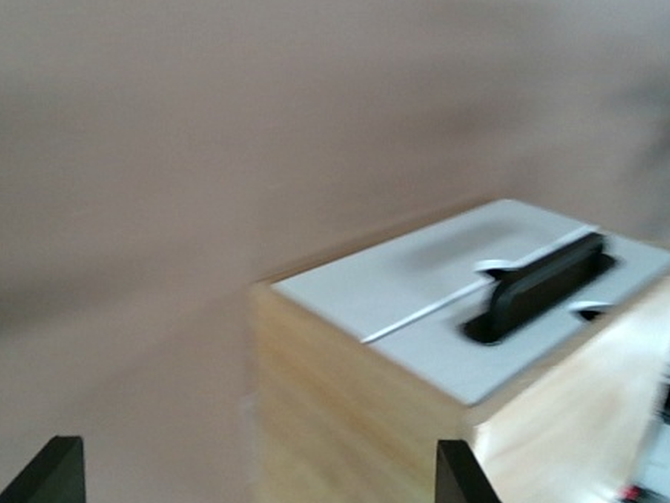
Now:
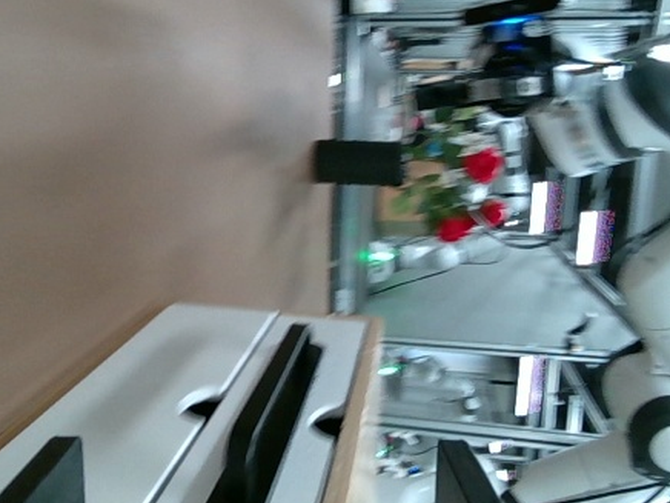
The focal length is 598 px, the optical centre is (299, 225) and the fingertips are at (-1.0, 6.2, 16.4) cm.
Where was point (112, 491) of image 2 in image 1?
[410, 295]
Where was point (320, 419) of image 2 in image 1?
[585, 309]
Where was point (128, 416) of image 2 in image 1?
[438, 259]
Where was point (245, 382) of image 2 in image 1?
[529, 260]
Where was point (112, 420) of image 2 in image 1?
[426, 259]
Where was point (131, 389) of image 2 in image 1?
[447, 245]
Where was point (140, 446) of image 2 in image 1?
[438, 278]
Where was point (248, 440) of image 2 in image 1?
[504, 288]
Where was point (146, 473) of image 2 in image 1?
[437, 293]
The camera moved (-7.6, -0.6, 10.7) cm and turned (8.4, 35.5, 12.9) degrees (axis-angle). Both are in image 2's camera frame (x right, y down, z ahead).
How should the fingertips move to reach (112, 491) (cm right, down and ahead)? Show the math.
Same point in image 1: (410, 295)
Lens distortion: small
Corrected for the turn = (410, 295) rotated by (-8.4, -35.5, -12.9) degrees = (47, 413)
Disparity in y = 413 − 491 = -78 px
Pixels from centre = 413 − 225 = 188 px
Depth = (focal length × move down − pixels from centre × move ahead) ÷ disparity = (598 × (-0.6) − 188 × 10.7) ÷ (-78) = (-358.8 − 2011.6) ÷ (-78) = -2370.4 ÷ (-78) = 30.4 cm
Right of the camera ≈ -9.6 cm
Down from the camera ≈ 13.7 cm
From the fingertips = (right, down, depth) − fingertips = (-9.6, 13.7, 30.4) − (-1.0, 6.2, 16.4) = (-8.6, 7.5, 14.0) cm
If I closed now, would that point be between the fingertips? no
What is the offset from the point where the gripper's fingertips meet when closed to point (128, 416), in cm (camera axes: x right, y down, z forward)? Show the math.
Same point in image 1: (438, 259)
Lens distortion: small
Corrected for the turn = (438, 259) rotated by (-8.4, -35.5, -12.9) degrees = (70, 365)
Disparity in x = 70 − 128 = -58 px
Pixels from centre = 70 − 299 = -229 px
Depth = (focal length × move right − pixels from centre × move ahead) ÷ disparity = (598 × (-7.6) − (-229) × 10.7) ÷ (-58) = (-4544.8 − (-2450.3)) ÷ (-58) = -2094.5 ÷ (-58) = 36.1 cm
Right of the camera = (x − centre x) × depth ÷ focal length = (128 − 299) × 36.1 ÷ 598 = -10.3 cm
Down from the camera = (y − centre y) × depth ÷ focal length = (416 − 225) × 36.1 ÷ 598 = 11.5 cm
From the fingertips = (right, down, depth) − fingertips = (-10.3, 11.5, 36.1) − (-1.0, 6.2, 16.4) = (-9.3, 5.3, 19.7) cm
If I closed now, would that point be between the fingertips? no
